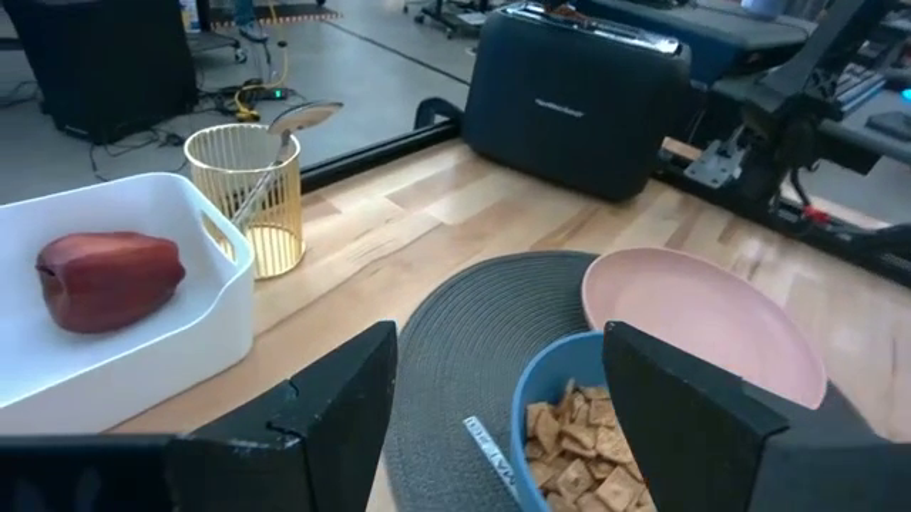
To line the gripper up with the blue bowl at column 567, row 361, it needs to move 6 centimetres to the right.
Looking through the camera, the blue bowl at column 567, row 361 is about 28 centimetres away.
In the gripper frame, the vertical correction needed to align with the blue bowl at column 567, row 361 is 10 centimetres down.
